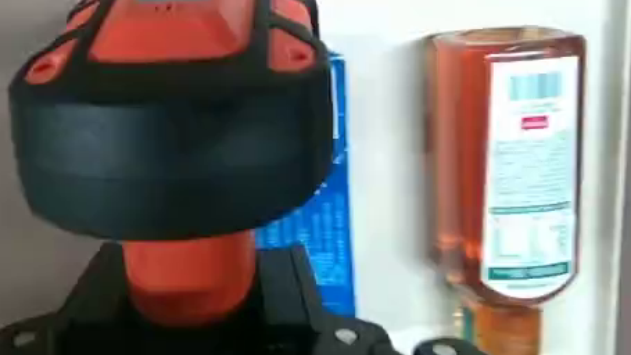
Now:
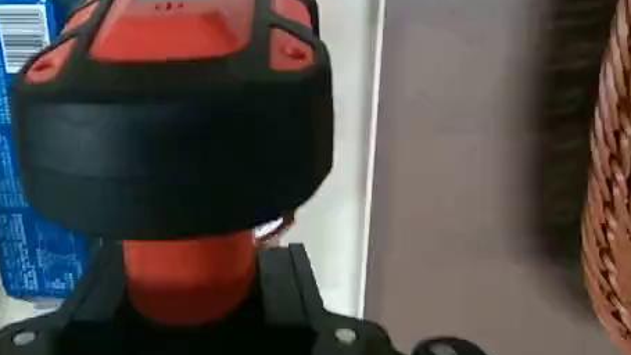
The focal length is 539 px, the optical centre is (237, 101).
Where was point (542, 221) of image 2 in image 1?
out of view
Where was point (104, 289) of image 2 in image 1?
on the gripper
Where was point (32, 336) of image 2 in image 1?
on the gripper
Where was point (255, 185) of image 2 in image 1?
on the gripper
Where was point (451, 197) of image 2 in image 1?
out of view
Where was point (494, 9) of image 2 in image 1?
out of view
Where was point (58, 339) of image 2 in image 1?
on the gripper
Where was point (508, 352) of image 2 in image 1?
out of view
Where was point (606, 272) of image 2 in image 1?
out of view
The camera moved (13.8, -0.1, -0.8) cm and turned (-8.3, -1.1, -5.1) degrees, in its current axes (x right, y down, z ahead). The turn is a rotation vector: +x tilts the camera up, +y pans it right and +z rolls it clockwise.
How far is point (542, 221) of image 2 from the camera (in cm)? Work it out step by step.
In image 1: out of view, so can't triangulate
Depth ≈ 32.7 cm
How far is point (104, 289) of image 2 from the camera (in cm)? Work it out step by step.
In image 1: it moves with the camera, so can't triangulate
Depth ≈ 11.9 cm
